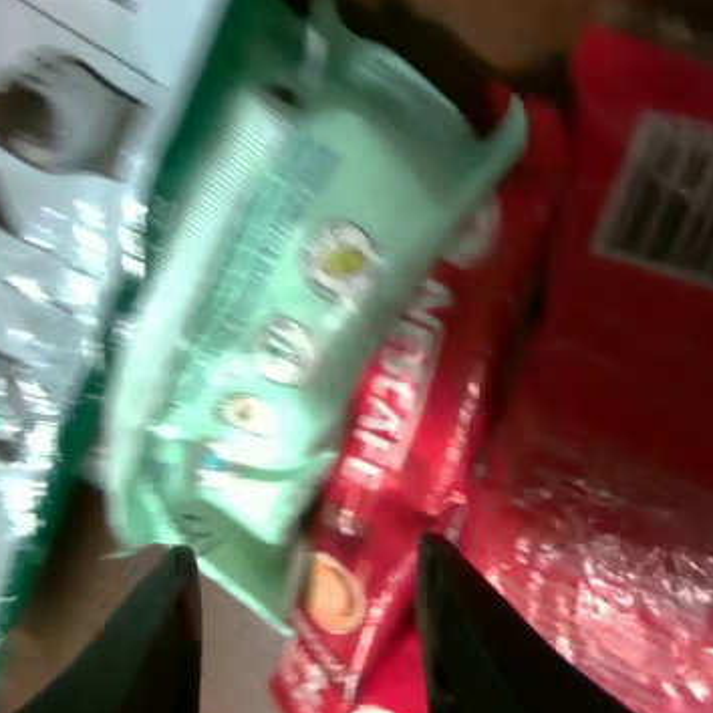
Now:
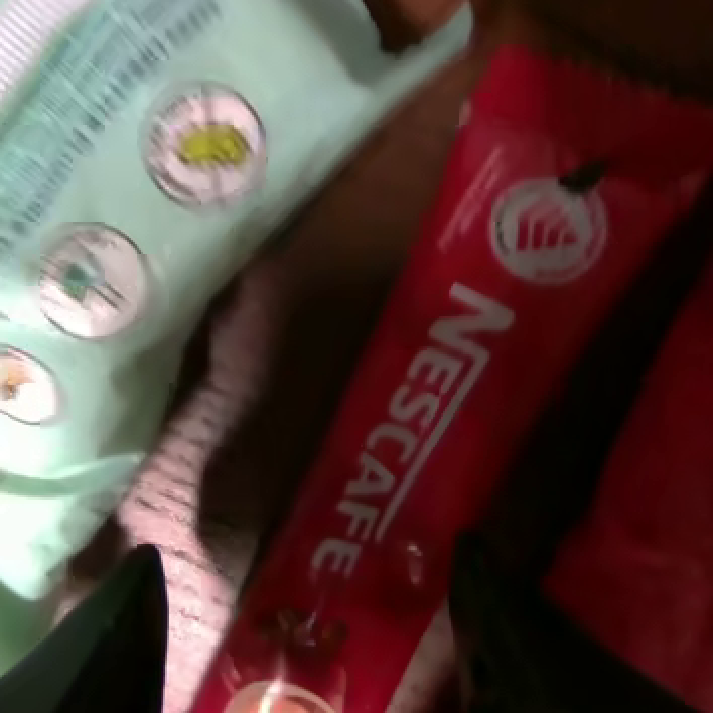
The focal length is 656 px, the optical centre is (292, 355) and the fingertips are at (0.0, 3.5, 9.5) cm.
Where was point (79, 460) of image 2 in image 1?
[292, 458]
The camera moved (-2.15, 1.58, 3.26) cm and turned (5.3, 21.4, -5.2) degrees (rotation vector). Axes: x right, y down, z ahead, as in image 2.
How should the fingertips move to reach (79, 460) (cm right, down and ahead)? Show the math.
Match in image 1: (292, 458)
Lens distortion: small
With the camera's turn undone = (292, 458) rotated by (-5.3, -21.4, 5.2) degrees = (19, 520)
Disparity in x = 19 - 79 = -60 px
Pixels from centre = 19 - 292 = -273 px
Depth = (focal length × move right - pixels from centre × move ahead) / disparity = (656 × (-2.15) - (-273) × 3.26) / (-60) = (-1410.4 - (-889.98)) / (-60) = -520.42 / (-60) = 8.7 cm
Right of the camera = (x - centre x) × depth / focal length = (79 - 292) × 8.7 / 656 = -2.8 cm
Down from the camera = (y - centre y) × depth / focal length = (460 - 355) × 8.7 / 656 = 1.4 cm
From the fingertips = (right, down, depth) - fingertips = (-2.8, 1.4, 8.7) - (0.0, 3.5, 9.5) = (-2.8, -2.1, -0.8) cm
Would closing now pinch that exact spot? no
